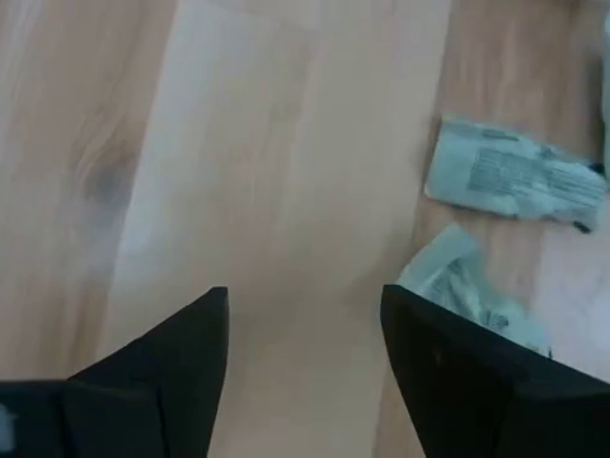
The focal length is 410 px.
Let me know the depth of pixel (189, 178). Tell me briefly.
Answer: Pixel (189, 178) sits 12.9 cm from the camera.
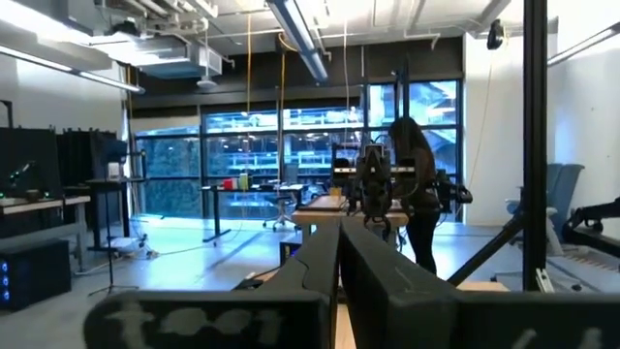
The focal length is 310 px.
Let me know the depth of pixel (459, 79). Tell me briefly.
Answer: Pixel (459, 79) sits 461.4 cm from the camera.
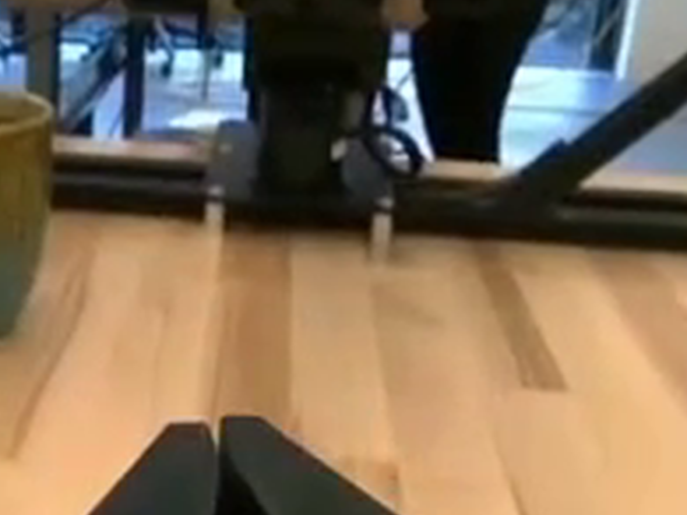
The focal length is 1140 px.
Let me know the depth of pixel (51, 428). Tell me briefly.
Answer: Pixel (51, 428) sits 49.1 cm from the camera.
